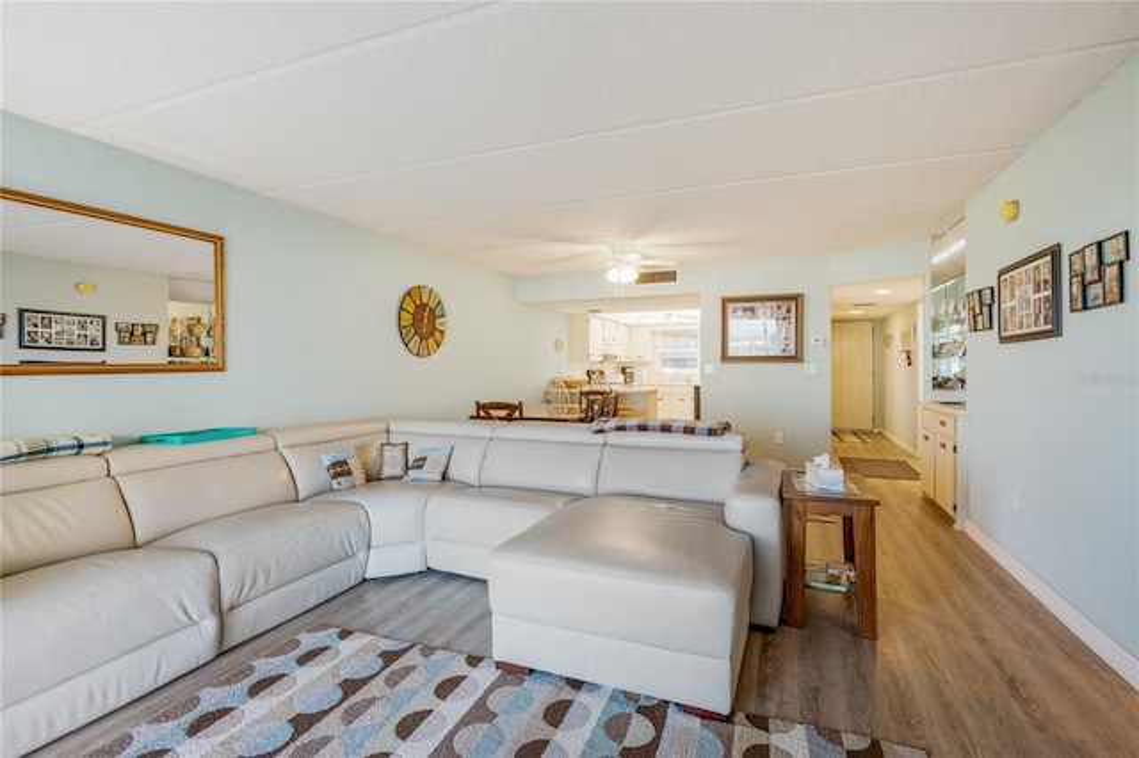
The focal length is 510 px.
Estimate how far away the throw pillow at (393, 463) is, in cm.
345.5
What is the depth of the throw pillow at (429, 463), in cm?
338.5
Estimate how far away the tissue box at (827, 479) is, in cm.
237.9
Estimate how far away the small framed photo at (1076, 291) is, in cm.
224.0
